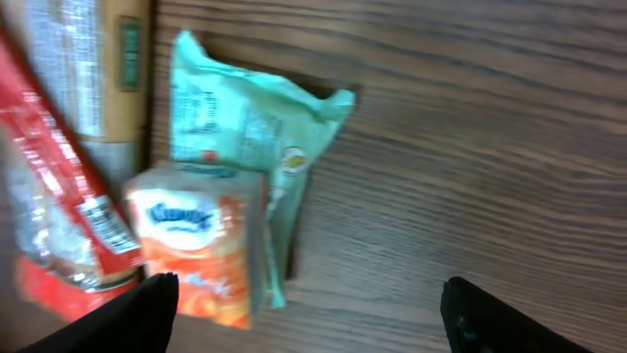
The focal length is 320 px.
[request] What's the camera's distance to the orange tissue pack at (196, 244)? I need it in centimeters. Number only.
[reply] 12.5
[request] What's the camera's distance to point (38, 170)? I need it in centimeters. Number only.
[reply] 15.4
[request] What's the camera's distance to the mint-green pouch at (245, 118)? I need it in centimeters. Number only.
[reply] 13.0
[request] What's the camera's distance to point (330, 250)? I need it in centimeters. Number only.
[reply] 17.6
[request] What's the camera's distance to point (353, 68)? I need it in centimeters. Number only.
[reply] 13.9
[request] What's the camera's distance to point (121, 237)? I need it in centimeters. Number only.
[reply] 16.3
